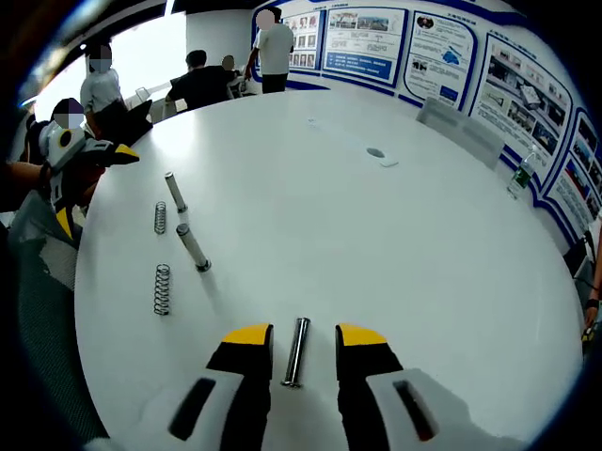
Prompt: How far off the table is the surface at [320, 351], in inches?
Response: 0.0

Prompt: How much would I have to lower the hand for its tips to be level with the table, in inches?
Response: 1.2

